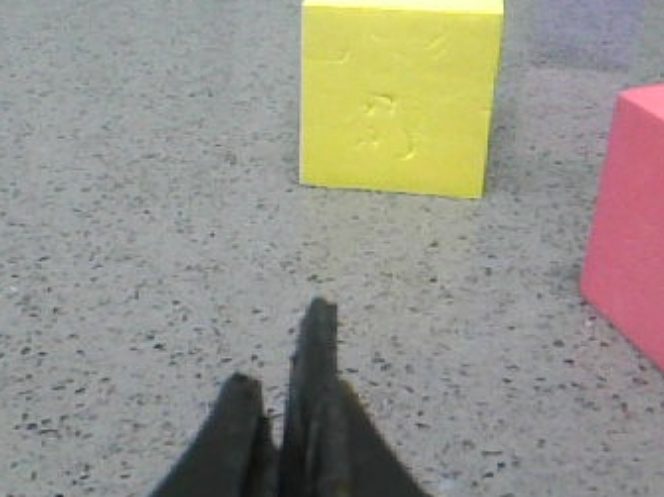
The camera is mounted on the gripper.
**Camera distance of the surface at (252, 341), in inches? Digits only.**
9.7

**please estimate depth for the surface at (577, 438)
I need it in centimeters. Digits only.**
21.8

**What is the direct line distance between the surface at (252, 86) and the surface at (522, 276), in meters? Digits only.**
0.167

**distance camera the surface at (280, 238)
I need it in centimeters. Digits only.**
28.9

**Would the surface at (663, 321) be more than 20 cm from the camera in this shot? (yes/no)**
yes

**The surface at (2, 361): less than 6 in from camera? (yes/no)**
no

